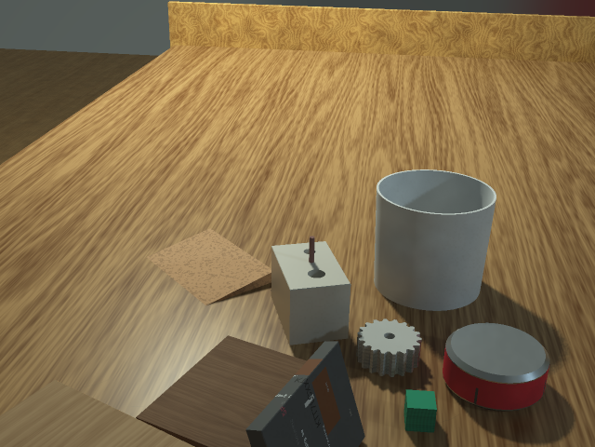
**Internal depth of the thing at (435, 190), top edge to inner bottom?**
0.103 m.

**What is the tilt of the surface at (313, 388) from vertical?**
18 degrees.

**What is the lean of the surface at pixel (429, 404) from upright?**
88 degrees.

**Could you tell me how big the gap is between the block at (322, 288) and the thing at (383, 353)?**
0.017 m.

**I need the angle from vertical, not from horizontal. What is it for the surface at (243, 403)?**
90 degrees.

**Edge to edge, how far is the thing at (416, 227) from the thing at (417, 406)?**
0.159 m.

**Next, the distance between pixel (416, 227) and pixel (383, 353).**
0.135 m.

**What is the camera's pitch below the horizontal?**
25 degrees.

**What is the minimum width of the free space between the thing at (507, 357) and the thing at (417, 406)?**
0.030 m.

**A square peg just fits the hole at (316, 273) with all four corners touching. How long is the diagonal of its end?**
0.016 m.

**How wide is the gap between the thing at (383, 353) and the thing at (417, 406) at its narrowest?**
0.046 m.

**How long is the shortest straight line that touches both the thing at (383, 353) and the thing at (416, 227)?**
0.064 m.

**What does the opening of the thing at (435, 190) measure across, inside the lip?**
0.114 m.

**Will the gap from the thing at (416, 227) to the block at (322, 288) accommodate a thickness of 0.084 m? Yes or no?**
No.

